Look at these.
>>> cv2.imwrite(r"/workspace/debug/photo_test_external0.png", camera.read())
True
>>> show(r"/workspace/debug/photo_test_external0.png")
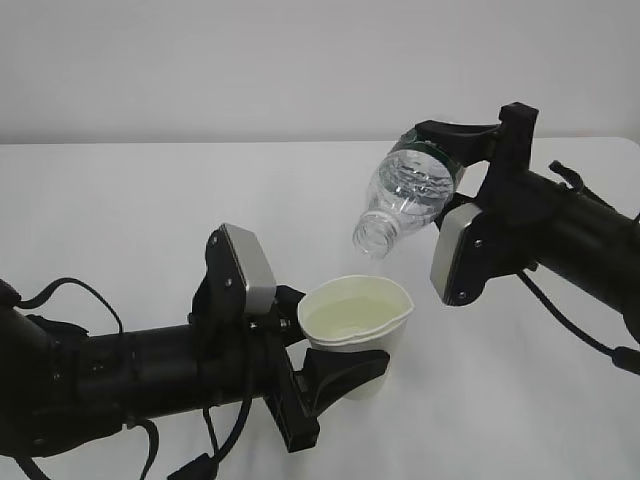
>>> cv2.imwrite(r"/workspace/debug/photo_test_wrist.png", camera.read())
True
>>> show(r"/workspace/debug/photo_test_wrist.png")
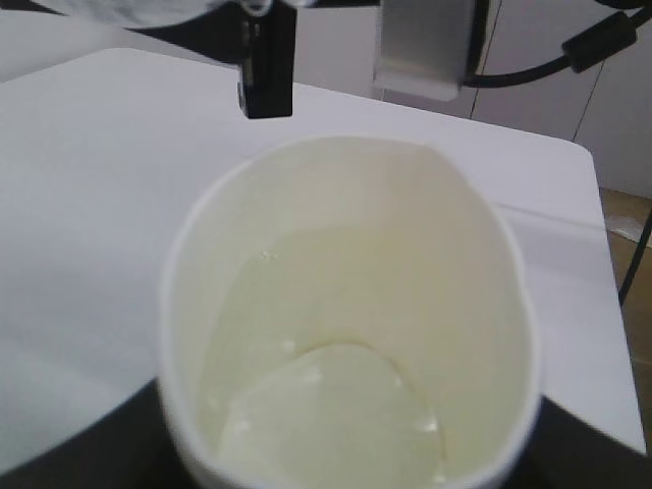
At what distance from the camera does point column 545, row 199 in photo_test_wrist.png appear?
437 mm
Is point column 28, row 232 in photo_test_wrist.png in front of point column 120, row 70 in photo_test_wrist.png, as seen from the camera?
Yep
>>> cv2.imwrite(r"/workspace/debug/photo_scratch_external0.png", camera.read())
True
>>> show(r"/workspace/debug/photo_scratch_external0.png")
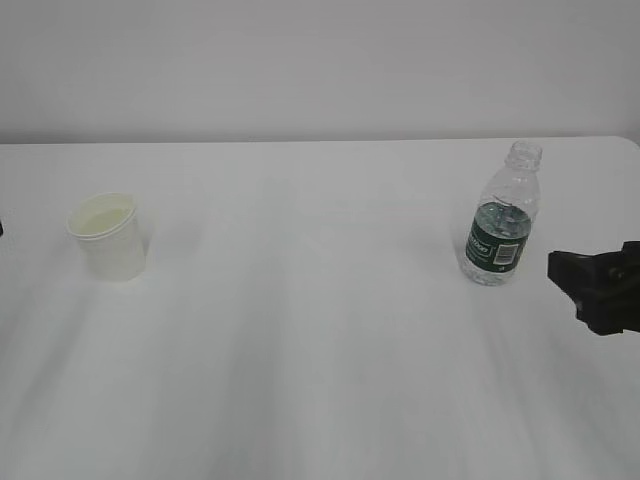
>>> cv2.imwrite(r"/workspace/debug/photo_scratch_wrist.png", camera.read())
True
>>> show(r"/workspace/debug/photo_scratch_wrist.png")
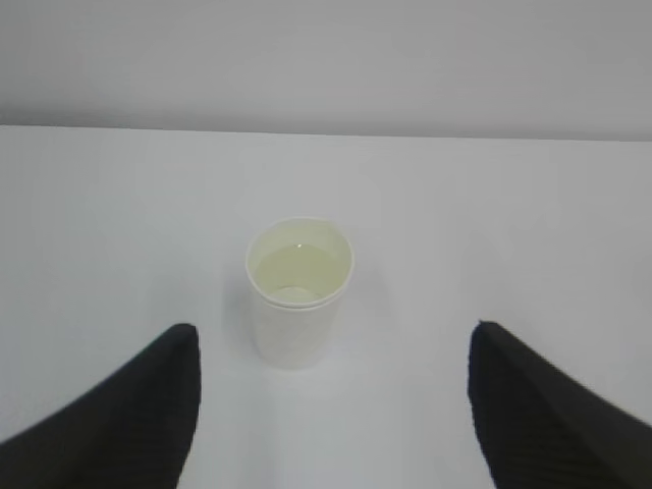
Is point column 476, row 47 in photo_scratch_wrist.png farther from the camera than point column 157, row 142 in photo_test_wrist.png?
Yep
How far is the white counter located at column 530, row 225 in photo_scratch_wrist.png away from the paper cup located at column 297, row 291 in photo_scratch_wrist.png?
265 mm
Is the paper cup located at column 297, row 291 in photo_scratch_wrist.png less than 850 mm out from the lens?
Yep
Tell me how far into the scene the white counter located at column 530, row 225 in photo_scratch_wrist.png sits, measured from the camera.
500 mm
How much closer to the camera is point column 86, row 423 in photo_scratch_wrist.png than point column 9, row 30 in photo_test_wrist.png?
451 mm
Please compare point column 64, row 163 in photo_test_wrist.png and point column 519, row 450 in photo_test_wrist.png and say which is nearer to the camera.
Point column 519, row 450 in photo_test_wrist.png
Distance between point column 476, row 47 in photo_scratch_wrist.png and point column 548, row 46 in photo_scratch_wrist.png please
82 mm
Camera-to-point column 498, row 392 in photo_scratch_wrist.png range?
102 mm
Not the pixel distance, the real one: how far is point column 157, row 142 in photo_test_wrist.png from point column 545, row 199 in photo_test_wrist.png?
350 mm
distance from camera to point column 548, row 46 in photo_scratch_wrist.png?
554 mm
